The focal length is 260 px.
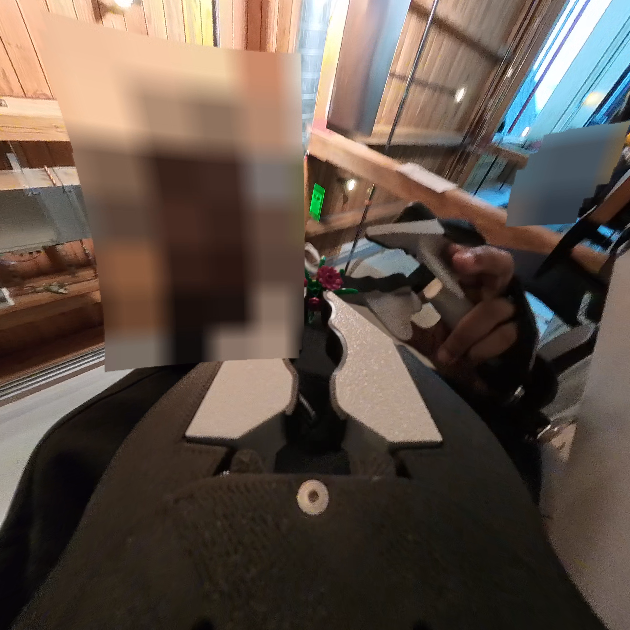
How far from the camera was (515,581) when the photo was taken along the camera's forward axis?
4.1cm

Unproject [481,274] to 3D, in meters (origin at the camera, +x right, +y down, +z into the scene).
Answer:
(0.120, -0.029, 0.190)

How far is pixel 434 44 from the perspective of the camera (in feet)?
11.373

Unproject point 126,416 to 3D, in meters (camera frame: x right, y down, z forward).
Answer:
(-0.179, 0.097, 0.252)

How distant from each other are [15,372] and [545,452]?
3465mm

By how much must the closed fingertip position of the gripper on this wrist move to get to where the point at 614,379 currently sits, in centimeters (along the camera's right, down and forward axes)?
(20.2, 5.8, 2.5)

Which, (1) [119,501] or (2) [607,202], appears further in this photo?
(2) [607,202]

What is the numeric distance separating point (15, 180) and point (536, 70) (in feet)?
23.020

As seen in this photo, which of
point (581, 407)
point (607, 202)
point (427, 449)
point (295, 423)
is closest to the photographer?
point (427, 449)

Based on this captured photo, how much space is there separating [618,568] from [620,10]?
6.967 meters

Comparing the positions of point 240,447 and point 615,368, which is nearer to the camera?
point 240,447

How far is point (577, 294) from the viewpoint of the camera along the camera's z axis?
3.385ft

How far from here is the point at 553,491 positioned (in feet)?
0.582

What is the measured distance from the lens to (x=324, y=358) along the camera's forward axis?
0.319 metres

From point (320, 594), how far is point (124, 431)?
0.273 meters

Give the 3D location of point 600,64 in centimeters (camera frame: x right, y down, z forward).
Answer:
(428.8, -376.2, 396.4)

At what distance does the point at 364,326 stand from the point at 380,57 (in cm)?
285.0

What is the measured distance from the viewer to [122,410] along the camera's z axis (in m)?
0.257

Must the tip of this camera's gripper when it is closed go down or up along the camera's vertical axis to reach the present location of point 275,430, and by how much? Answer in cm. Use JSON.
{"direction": "down", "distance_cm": 4.4}

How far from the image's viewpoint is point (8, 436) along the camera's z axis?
201.5 centimetres

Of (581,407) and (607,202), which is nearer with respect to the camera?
(581,407)

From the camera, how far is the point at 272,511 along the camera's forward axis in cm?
4.8

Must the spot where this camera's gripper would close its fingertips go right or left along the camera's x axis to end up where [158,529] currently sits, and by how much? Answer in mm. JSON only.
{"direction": "left", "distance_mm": 27}

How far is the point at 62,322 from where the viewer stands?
2.549 metres

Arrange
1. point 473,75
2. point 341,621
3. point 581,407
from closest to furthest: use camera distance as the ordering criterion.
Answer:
point 341,621 → point 581,407 → point 473,75

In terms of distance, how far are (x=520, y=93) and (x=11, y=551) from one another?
23.663 ft

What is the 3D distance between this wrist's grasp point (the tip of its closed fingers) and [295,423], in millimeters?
162
